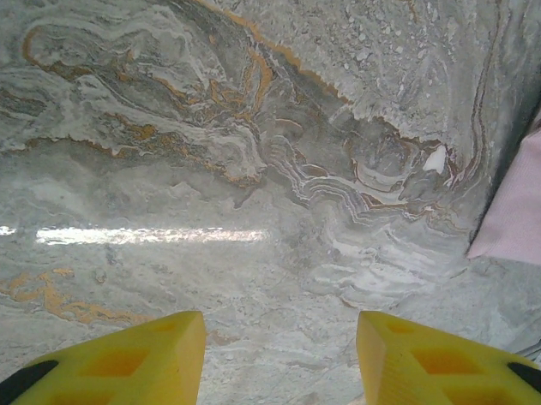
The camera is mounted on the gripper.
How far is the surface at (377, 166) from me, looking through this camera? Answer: 18.5 centimetres
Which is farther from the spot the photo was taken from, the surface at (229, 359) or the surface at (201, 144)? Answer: the surface at (229, 359)
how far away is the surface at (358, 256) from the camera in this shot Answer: 21.4 centimetres
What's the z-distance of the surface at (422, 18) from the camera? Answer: 15.4 centimetres
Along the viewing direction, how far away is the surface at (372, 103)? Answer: 16.2 centimetres
